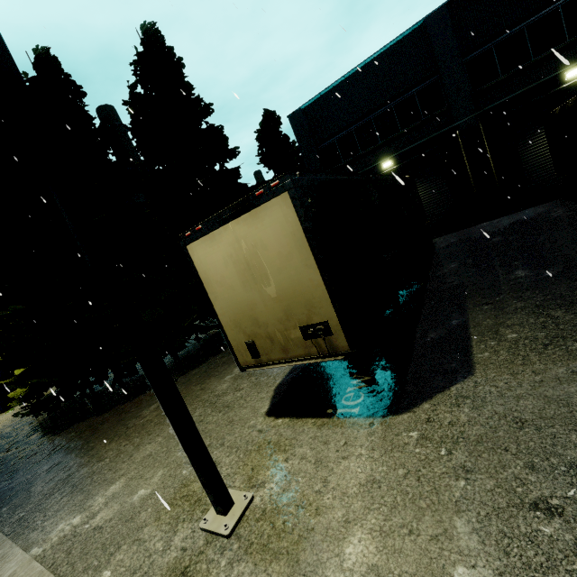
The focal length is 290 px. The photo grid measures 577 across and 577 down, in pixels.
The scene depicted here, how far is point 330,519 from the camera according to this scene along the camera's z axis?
3023 mm

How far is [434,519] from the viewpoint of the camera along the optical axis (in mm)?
2635

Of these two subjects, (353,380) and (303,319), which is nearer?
(303,319)

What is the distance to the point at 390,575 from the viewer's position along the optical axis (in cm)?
237

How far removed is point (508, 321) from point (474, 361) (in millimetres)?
1415

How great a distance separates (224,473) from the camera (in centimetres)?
437

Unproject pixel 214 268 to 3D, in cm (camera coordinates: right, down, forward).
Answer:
(-119, -32, 460)

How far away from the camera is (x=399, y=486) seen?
3072 mm

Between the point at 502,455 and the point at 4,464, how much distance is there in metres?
12.7

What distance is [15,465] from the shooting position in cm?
824

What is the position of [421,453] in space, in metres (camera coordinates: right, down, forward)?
(1.55, 1.91, 3.36)

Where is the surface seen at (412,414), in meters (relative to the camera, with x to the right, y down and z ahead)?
(1.72, 1.75, 4.00)

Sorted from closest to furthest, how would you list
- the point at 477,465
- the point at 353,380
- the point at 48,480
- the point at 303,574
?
the point at 303,574 → the point at 477,465 → the point at 353,380 → the point at 48,480

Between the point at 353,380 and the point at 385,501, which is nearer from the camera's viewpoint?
the point at 385,501

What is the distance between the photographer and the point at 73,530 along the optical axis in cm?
450

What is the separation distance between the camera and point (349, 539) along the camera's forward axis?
9.06ft

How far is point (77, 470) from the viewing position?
6.42m

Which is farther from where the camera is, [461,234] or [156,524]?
[461,234]

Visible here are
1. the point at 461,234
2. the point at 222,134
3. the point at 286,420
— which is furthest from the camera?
the point at 461,234

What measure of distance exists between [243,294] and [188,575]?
3297mm

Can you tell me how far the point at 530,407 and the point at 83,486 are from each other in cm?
764

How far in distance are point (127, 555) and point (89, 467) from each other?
3614 mm

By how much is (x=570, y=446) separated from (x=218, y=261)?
181 inches
